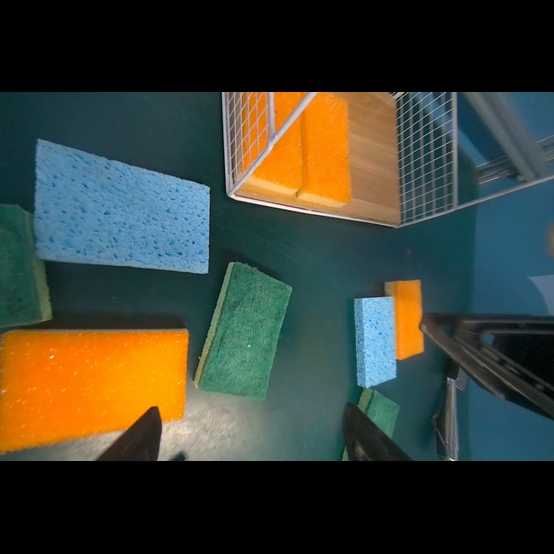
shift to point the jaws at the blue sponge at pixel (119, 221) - Left: 10.1 centimetres, up: 5.7 centimetres.
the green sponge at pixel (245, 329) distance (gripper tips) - 10.4 centimetres.
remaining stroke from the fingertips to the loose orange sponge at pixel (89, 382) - 4.3 centimetres.
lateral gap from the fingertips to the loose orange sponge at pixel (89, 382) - Left: 11.8 centimetres.
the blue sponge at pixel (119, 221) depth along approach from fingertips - 10.0 centimetres.
